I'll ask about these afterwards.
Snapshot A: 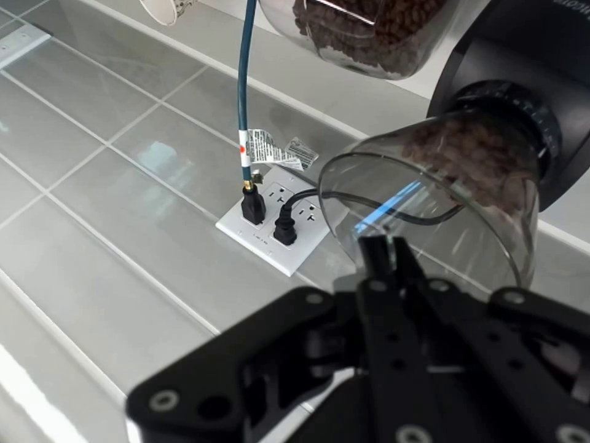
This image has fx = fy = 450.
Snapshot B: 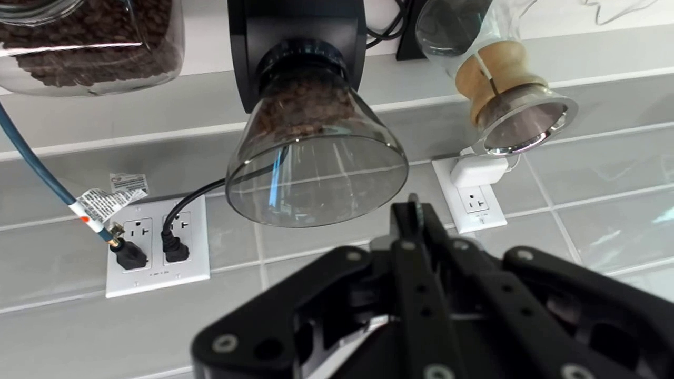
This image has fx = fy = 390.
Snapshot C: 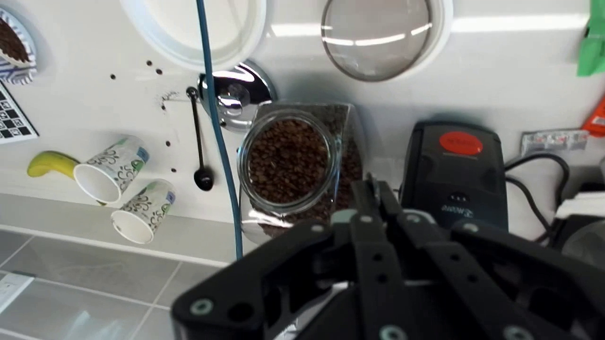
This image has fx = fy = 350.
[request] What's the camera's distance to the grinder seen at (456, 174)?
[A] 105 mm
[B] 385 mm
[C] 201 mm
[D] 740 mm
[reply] [B] 385 mm
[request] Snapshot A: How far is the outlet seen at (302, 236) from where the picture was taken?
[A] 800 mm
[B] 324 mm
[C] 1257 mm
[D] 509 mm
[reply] [D] 509 mm
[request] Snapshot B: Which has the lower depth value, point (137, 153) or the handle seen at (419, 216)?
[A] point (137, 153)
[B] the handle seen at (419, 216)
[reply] [B] the handle seen at (419, 216)
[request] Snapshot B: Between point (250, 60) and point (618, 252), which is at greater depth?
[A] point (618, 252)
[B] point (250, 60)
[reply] [A] point (618, 252)
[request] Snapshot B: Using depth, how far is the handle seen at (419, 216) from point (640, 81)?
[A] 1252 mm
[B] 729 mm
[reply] [B] 729 mm
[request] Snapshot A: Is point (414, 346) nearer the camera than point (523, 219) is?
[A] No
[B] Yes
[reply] [B] Yes
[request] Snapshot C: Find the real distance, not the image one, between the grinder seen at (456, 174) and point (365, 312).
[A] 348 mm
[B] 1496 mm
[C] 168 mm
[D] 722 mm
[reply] [A] 348 mm
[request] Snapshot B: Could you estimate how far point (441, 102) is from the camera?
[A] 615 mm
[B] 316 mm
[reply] [A] 615 mm
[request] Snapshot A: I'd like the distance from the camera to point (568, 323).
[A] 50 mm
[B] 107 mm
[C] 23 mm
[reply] [B] 107 mm
